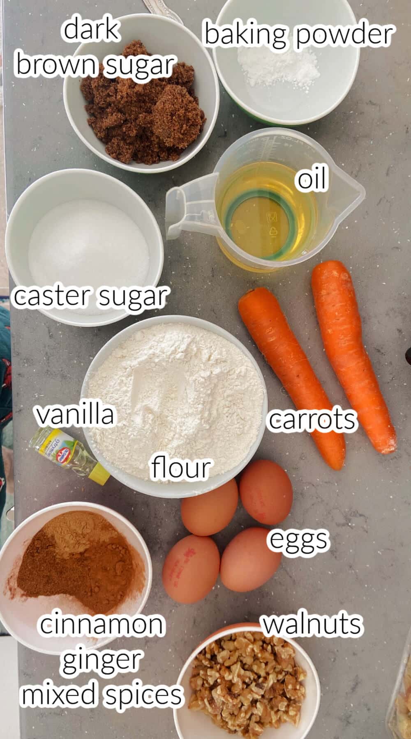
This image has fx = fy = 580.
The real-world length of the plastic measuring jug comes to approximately 15 centimetres.
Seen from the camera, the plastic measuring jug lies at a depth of 45 centimetres.
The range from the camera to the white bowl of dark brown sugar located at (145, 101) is 44 centimetres.
